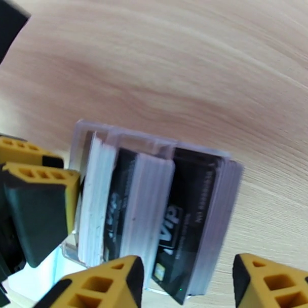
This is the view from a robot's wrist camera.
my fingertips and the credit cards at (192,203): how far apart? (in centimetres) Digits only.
3.3

